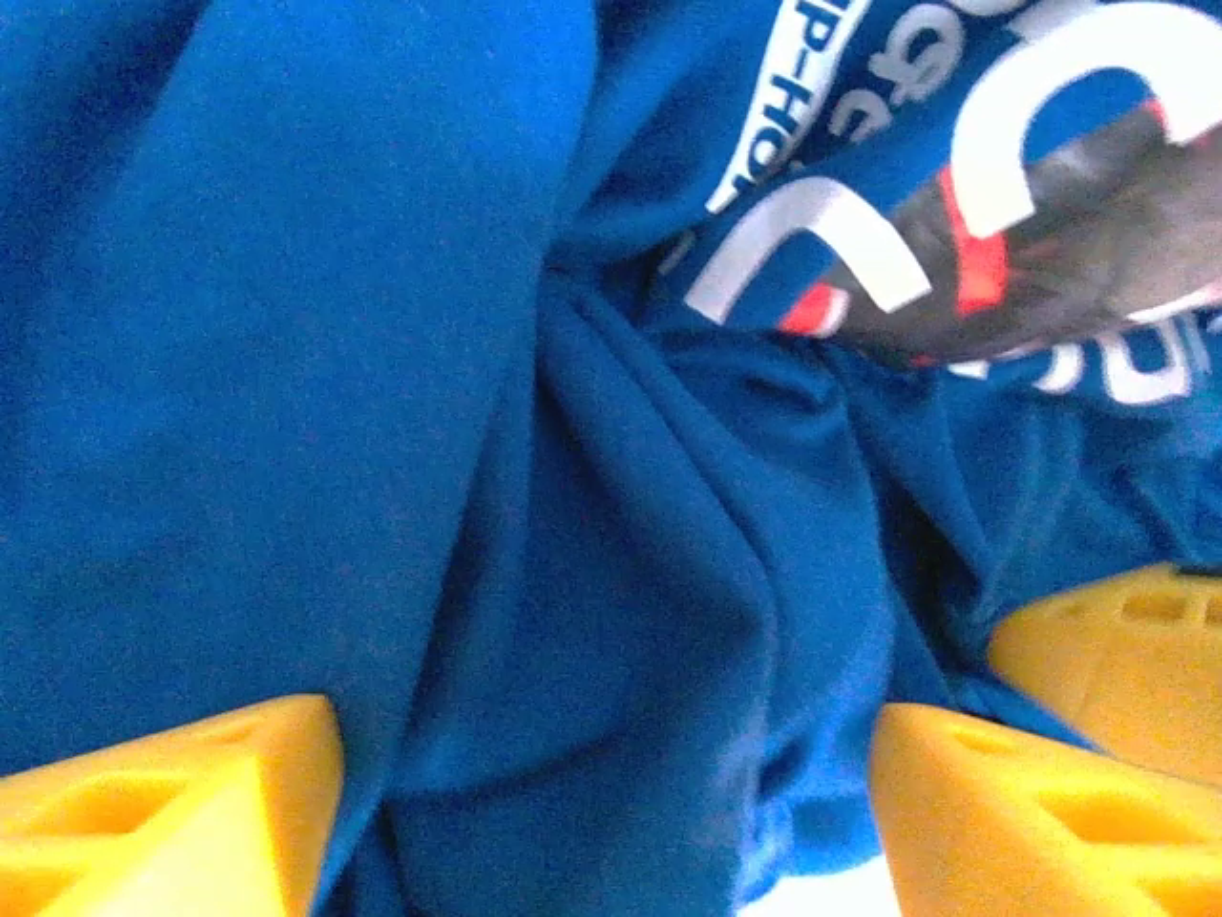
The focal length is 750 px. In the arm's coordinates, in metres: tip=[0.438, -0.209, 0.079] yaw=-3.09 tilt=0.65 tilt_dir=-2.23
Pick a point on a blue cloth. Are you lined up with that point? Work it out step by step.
Blue cloth: pixel (371, 425)
Going straight down, the gripper lands at: (558, 707)
Offset right in the image ≈ -0.026 m
Offset up in the image ≈ 0.039 m
Image right, in the arm's axes = (cos(yaw), sin(yaw)) = (cos(-3.09), sin(-3.09)) = (-0.999, -0.052)
Image up, in the arm's axes = (-sin(yaw), cos(yaw)) = (0.052, -0.999)
Move = offset right · image right + offset up · image up = -0.026 · (-0.999, -0.052) + 0.039 · (0.052, -0.999) = (0.028, -0.038) m
Goal = tip + move = (0.438, -0.209) + (0.028, -0.038) = (0.466, -0.247) m
Length of the move = √(0.028² + (-0.038)²) = 0.047 m
Lined up (within 0.02 m)? 0.047 ≥ 0.02, so no
